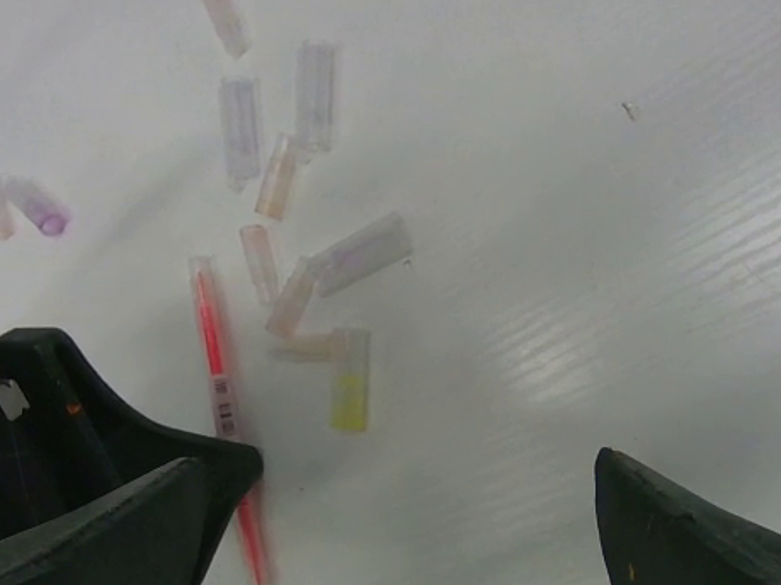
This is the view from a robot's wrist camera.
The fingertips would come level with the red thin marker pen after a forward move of 11.6 centimeters.
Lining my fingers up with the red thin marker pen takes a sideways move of 8.1 centimeters to the left.
